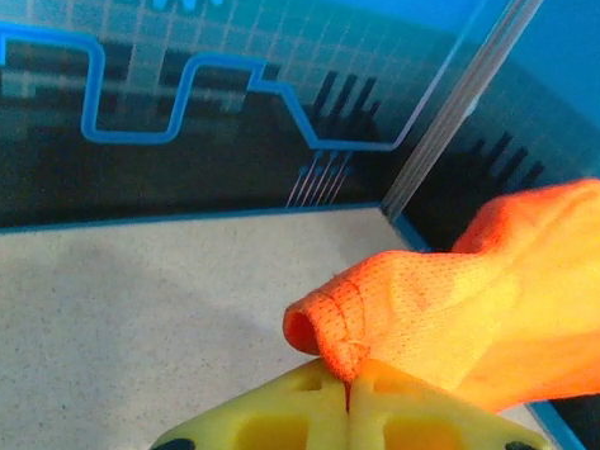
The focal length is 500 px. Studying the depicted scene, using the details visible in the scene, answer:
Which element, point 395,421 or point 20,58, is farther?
point 20,58

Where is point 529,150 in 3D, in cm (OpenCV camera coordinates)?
(41.6, -13.5, 85.9)

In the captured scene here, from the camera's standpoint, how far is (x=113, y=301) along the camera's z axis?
2.270ft

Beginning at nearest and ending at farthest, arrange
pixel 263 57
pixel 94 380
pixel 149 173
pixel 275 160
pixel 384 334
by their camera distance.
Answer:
pixel 384 334 → pixel 94 380 → pixel 263 57 → pixel 149 173 → pixel 275 160

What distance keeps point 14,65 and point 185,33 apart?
0.197m

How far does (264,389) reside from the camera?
8.0 cm

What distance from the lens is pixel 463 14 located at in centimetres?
81.2

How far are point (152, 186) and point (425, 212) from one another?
1.913ft

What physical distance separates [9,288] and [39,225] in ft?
0.424

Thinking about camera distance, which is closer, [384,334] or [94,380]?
[384,334]

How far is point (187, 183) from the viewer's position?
82.5cm

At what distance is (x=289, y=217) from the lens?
37.73 inches

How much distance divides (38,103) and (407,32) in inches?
21.74

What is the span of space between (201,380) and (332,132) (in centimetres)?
47.7

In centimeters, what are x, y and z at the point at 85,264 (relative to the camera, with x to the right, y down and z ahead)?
(-29.8, 5.4, 71.7)

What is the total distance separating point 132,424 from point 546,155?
756 mm

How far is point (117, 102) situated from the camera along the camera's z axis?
2.176 feet

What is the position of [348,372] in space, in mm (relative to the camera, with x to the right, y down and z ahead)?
(8, 24, 83)

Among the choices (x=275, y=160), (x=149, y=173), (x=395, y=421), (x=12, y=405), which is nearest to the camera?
(x=395, y=421)

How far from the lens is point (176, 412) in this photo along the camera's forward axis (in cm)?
61.5

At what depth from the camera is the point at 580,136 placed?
2.552 feet

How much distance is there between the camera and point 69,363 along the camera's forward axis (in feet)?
2.007

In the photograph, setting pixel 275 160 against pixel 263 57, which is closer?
pixel 263 57
